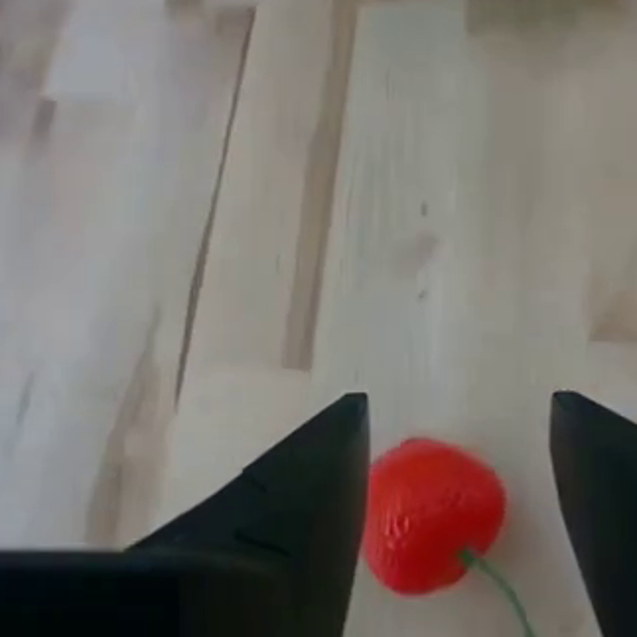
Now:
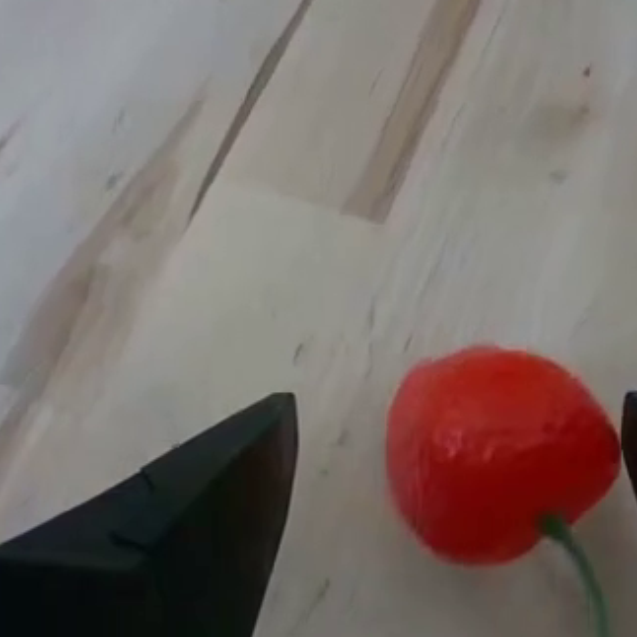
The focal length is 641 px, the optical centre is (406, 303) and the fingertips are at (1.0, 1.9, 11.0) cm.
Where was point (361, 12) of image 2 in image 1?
[253, 211]
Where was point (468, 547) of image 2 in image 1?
[420, 584]
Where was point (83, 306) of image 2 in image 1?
[122, 492]
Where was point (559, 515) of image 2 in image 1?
[474, 550]
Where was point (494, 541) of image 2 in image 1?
[436, 577]
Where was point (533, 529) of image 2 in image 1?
[460, 563]
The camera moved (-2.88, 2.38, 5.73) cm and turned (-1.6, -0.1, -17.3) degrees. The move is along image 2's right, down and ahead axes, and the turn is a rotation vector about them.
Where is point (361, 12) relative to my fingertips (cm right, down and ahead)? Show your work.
Same point in image 1: (253, 211)
Lens distortion: small
With the camera's turn undone = (253, 211) rotated by (1.6, 0.1, 17.3) degrees = (290, 151)
Shift in y = 151 - 12 = 139 px
Pixels from centre = 151 - 303 = -152 px
Depth = (focal length × move down - pixels from centre × move ahead) / shift = (641 × 2.38 - (-152) × 5.73) / 139 = (1525.58 - (-870.96)) / 139 = 2396.54 / 139 = 17.2 cm
Right of the camera = (x - centre x) × depth / focal length = (361 - 406) × 17.2 / 641 = -1.2 cm
Down from the camera = (y - centre y) × depth / focal length = (12 - 303) × 17.2 / 641 = -7.8 cm
From the fingertips = (right, down, depth) - fingertips = (-1.2, -7.8, 17.2) - (1.0, 1.9, 11.0) = (-2.2, -9.7, 6.2) cm
Between the fingers? no
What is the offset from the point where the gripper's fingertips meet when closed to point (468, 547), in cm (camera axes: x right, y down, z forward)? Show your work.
Same point in image 1: (420, 584)
Lens distortion: small
With the camera's turn undone = (420, 584) rotated by (1.6, 0.1, 17.3) degrees = (340, 555)
Shift in x = 340 - 468 = -128 px
Pixels from centre = 340 - 406 = -66 px
Depth = (focal length × move right - pixels from centre × move ahead) / shift = (641 × (-2.88) - (-66) × 5.73) / (-128) = (-1846.08 - (-378.18)) / (-128) = -1467.9 / (-128) = 11.5 cm
Right of the camera = (x - centre x) × depth / focal length = (468 - 406) × 11.5 / 641 = 1.1 cm
Down from the camera = (y - centre y) × depth / focal length = (547 - 303) × 11.5 / 641 = 4.4 cm
From the fingertips = (right, down, depth) - fingertips = (1.1, 4.4, 11.5) - (1.0, 1.9, 11.0) = (0.1, 2.5, 0.5) cm
Between the fingers? no
